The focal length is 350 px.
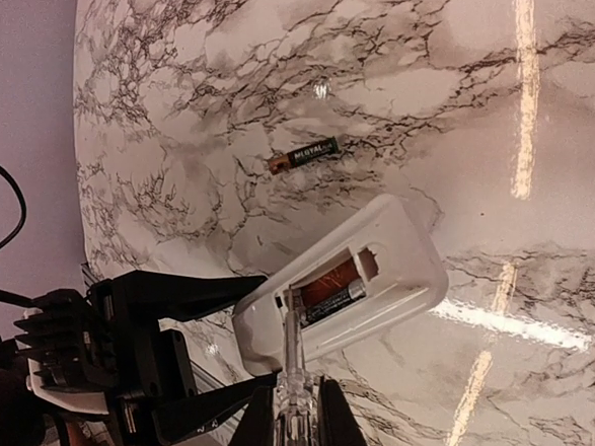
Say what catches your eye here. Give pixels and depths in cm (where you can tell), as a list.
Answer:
- clear-handled screwdriver (295, 375)
- remote (387, 259): 12.5 cm

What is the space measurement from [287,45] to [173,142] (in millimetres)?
169

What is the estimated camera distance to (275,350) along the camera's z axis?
16.7 centimetres

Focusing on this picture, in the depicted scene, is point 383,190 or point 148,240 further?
point 148,240

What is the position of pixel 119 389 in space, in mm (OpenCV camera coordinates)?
(-92, 87, 152)

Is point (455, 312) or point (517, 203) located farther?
point (455, 312)

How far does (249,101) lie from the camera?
0.25 m

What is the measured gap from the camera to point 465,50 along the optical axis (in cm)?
14.9

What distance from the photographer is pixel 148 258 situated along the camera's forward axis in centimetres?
42.4

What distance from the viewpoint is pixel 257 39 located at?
235 millimetres

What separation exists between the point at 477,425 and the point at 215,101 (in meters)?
0.31

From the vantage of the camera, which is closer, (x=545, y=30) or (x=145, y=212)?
(x=545, y=30)

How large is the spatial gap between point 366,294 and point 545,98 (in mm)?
125

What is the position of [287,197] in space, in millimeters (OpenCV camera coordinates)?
(-7, -18, 246)

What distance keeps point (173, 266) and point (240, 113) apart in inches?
8.06

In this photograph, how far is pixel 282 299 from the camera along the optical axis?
166mm

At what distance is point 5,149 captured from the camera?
1.726 feet

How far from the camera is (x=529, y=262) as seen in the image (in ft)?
0.49
